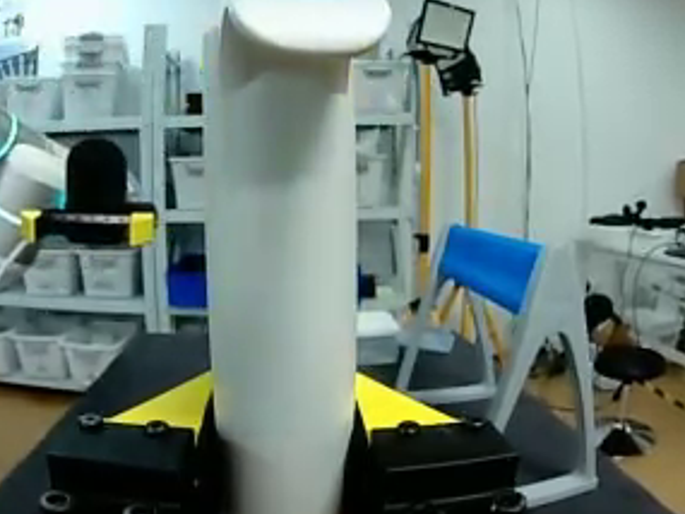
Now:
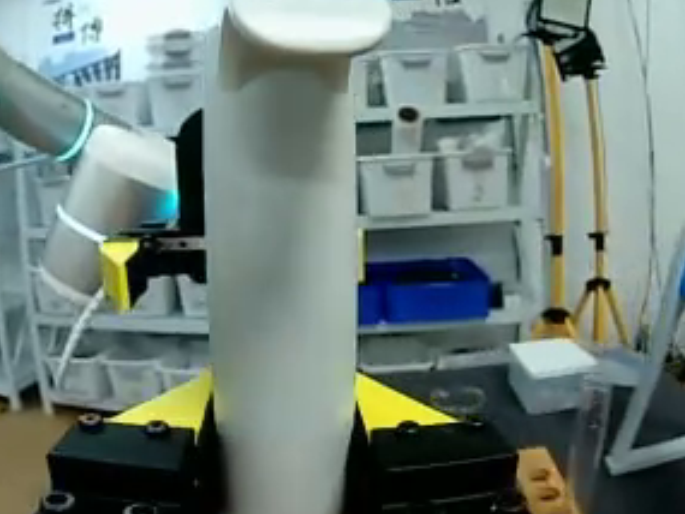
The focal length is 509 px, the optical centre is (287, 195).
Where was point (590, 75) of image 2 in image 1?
[468, 92]
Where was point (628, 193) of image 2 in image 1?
[502, 200]
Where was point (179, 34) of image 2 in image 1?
[93, 37]
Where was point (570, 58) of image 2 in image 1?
[452, 76]
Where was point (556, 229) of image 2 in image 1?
[424, 229]
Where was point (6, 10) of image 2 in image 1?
out of view
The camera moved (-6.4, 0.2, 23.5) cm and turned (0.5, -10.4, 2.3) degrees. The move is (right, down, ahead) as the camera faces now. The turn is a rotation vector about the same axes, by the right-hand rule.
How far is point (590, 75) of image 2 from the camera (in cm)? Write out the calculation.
In image 1: (468, 92)
Lens distortion: too large to triangulate
Estimated depth ≈ 185.8 cm
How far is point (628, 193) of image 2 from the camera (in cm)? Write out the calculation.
In image 1: (502, 200)
Lens distortion: too large to triangulate
Estimated depth ≈ 222.5 cm
